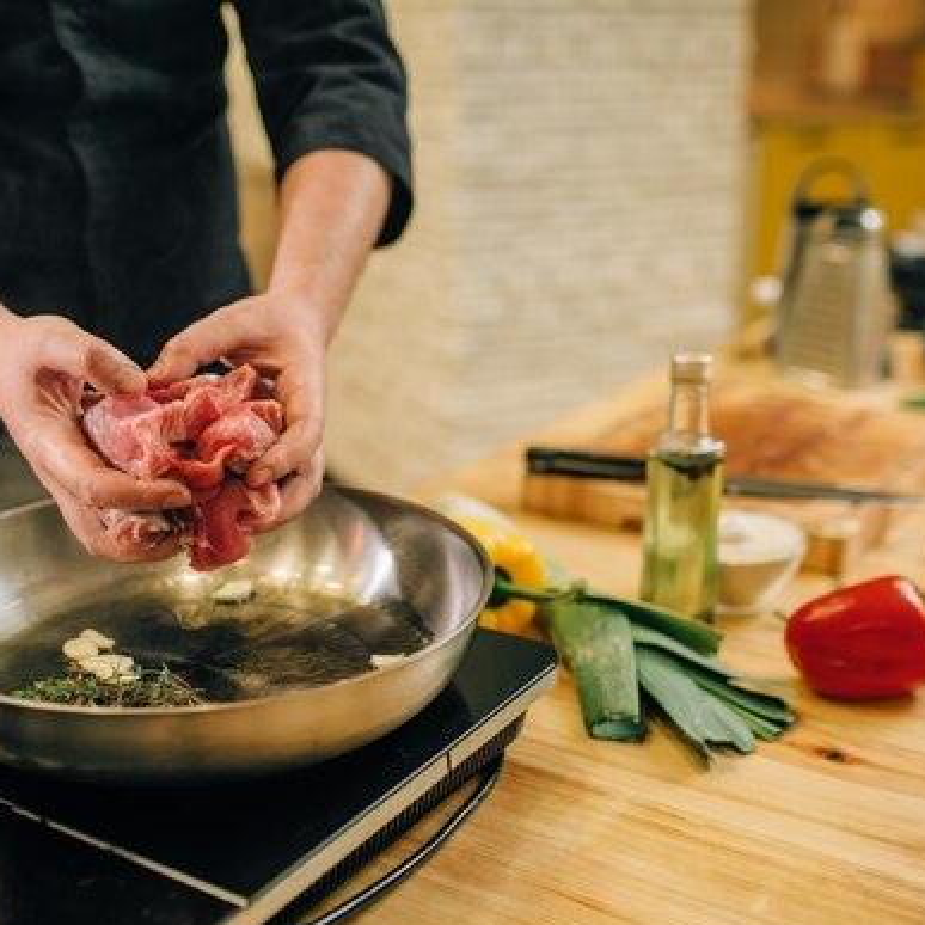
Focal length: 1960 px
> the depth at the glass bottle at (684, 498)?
123.3 cm.
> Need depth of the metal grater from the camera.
187.5 cm.
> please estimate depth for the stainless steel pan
111.9 cm.
